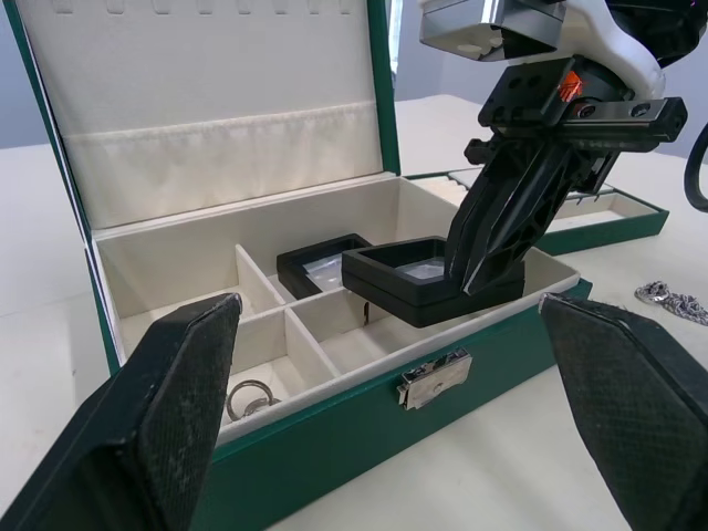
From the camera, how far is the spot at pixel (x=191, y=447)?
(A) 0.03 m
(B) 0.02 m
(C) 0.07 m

(C) 0.07 m

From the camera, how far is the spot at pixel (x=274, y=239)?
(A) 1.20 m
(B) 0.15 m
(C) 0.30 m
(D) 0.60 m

(C) 0.30 m

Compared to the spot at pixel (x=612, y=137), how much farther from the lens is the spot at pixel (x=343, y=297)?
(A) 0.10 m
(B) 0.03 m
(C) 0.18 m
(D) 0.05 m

(A) 0.10 m

